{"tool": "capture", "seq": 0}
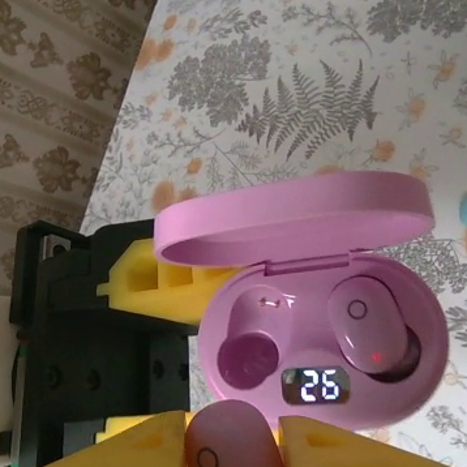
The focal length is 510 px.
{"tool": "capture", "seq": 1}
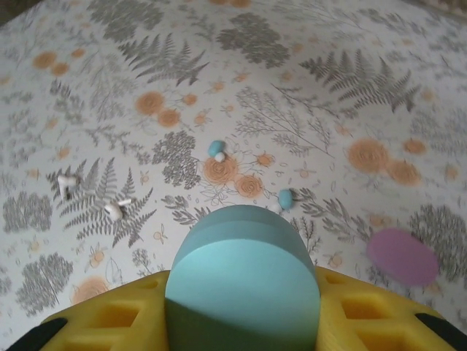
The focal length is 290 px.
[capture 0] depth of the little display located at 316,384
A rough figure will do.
0.12m.
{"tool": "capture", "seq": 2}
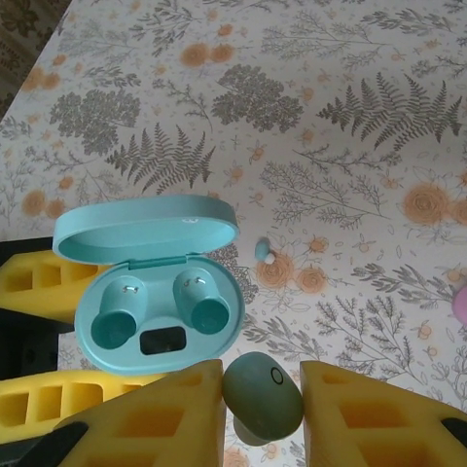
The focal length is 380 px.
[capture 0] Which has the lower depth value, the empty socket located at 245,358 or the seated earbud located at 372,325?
The seated earbud.
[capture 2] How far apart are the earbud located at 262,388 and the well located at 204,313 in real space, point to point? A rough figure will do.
0.06m.
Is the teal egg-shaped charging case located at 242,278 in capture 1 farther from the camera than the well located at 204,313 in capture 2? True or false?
False.
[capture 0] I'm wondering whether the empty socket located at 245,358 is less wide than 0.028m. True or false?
True.
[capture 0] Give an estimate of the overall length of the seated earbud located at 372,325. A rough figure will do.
0.02m.
